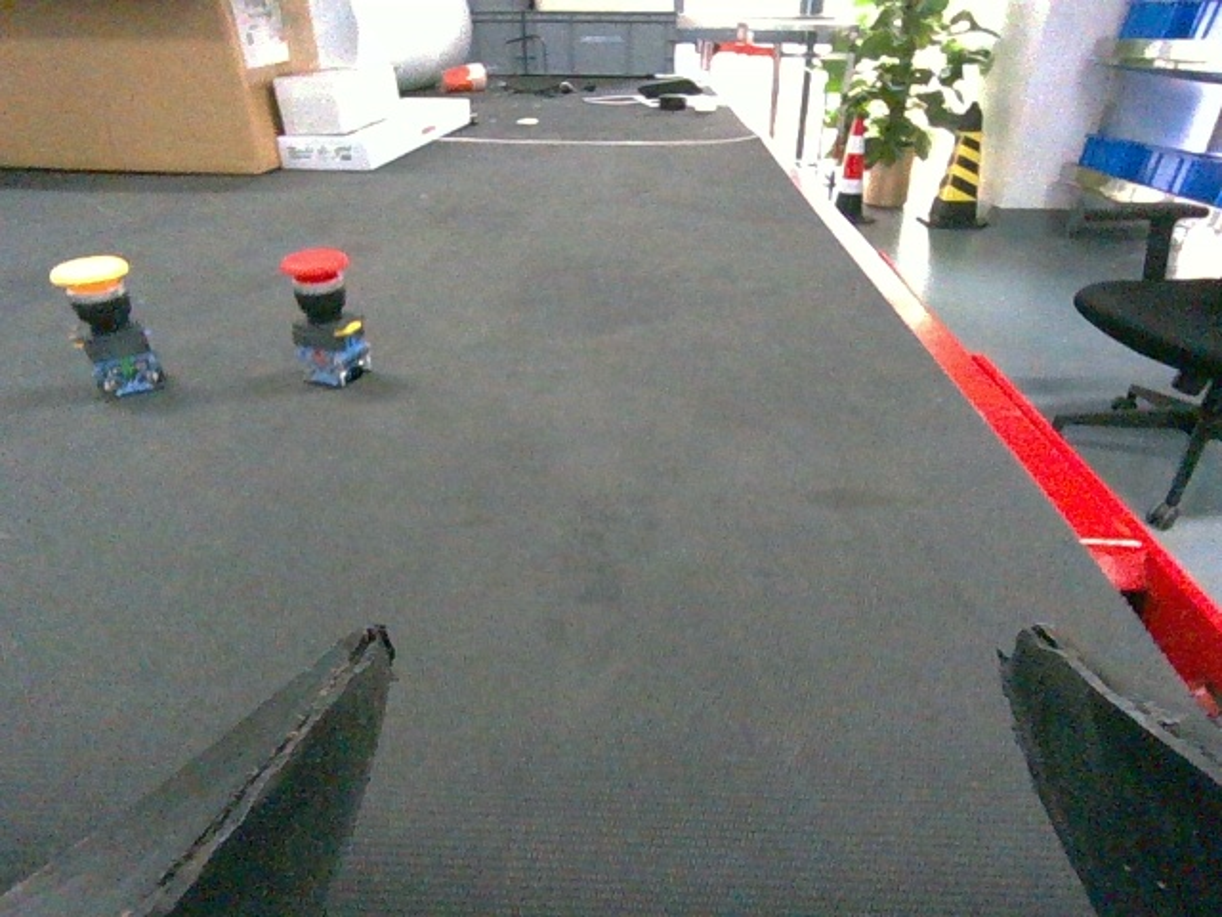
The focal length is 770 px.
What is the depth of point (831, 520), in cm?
36.9
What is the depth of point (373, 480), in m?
0.395
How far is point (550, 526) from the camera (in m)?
0.362
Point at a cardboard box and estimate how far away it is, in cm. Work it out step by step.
Position in the image: (329, 100)
Edge pixels: (334, 69), (339, 132)
Size in the image = √((339 − 334)² + (132 − 69)²) = 63 px
Real size ≈ 8.9 cm
Depth = focal length × real size ÷ size in the image = 770 × 8.9 ÷ 63 = 108.8 cm
